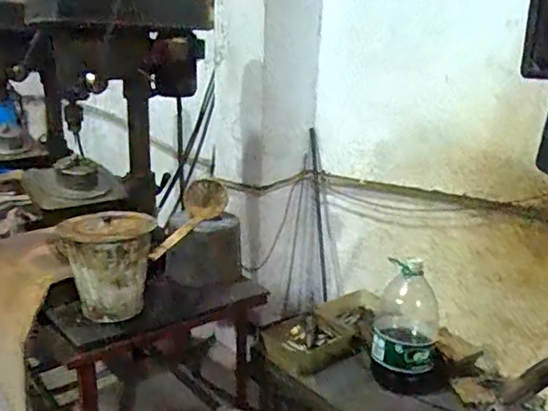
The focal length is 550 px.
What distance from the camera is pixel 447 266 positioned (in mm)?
1866

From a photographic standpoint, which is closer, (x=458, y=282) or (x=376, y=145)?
(x=458, y=282)

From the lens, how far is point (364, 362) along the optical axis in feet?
5.39

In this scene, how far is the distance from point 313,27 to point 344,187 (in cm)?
62.9

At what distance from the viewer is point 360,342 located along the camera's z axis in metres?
1.68

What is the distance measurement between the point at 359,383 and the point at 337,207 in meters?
0.79

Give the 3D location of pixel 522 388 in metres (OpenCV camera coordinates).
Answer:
(0.184, 0.136, 0.422)

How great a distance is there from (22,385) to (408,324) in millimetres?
1551

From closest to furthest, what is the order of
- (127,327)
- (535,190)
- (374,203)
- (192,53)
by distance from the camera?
(127,327)
(535,190)
(192,53)
(374,203)

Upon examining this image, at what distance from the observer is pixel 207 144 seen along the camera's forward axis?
8.476 ft

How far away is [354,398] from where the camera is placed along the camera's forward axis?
5.225ft

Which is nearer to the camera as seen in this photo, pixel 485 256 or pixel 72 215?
pixel 72 215

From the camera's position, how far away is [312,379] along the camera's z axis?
1.67 meters

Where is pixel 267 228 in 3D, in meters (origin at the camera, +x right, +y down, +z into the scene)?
(-0.027, 0.096, 2.306)

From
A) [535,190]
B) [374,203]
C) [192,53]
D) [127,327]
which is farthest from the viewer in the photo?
[374,203]

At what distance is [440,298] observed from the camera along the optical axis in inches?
73.94

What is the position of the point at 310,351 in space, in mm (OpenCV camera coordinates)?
(111, 448, 1706)

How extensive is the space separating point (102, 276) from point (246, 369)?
2.035ft

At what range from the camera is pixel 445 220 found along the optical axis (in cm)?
187.8

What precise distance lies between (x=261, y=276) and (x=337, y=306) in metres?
0.51

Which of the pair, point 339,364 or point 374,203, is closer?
point 339,364

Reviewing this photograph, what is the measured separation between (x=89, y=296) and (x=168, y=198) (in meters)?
1.53

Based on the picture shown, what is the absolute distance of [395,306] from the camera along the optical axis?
1.63 m
